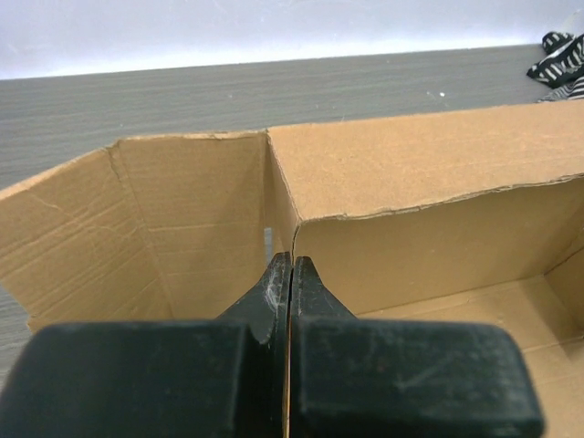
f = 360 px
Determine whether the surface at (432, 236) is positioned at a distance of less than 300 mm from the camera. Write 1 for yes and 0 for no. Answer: 1
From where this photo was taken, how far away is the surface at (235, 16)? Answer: 475 mm
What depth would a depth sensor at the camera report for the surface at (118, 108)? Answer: 422 mm
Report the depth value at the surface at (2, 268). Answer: 125 mm
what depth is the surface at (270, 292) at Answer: 103 mm
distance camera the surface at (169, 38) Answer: 479 mm
